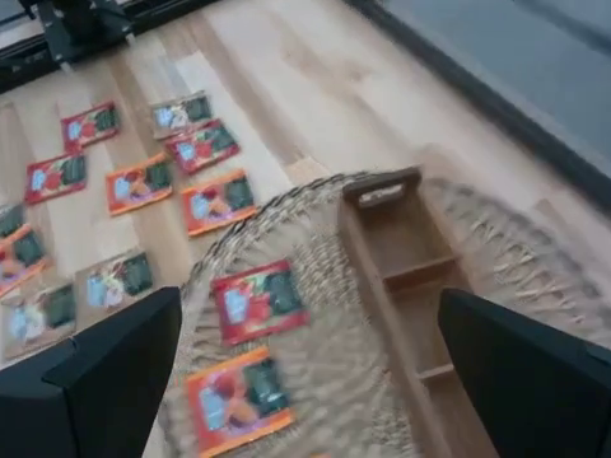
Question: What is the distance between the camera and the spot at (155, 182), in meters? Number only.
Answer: 0.468

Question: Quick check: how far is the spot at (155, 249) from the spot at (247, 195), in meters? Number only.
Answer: 0.113

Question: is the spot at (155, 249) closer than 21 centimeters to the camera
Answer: nope

